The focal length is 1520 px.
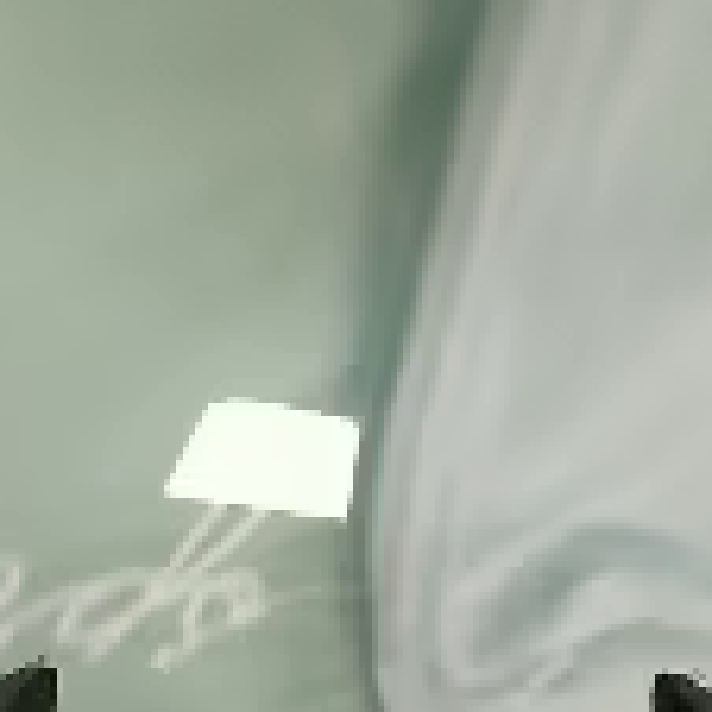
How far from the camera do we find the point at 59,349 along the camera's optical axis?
0.200 meters

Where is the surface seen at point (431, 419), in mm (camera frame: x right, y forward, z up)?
(11, 228, -9)

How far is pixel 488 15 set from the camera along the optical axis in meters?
0.193

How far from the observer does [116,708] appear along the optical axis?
0.242 metres

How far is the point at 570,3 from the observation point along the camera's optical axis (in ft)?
0.641

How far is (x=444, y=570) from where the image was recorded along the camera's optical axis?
0.249 m

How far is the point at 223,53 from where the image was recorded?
0.184m

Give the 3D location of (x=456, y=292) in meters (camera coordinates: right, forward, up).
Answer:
(0.014, 0.216, 0.009)

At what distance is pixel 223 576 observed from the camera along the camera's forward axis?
23.2cm

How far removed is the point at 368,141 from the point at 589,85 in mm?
31

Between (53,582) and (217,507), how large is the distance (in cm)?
2.6

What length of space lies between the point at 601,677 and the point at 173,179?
0.457ft

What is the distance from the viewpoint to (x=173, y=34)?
18.1 cm

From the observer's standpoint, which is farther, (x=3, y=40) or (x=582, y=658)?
(x=582, y=658)

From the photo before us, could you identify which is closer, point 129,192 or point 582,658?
point 129,192

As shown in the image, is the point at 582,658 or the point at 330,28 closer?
the point at 330,28

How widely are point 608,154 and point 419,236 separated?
0.029m

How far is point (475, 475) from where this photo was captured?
238 millimetres

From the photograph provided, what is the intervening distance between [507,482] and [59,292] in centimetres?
8.2

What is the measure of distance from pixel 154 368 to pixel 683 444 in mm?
93

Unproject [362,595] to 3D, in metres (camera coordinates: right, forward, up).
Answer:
(0.001, 0.246, -0.039)
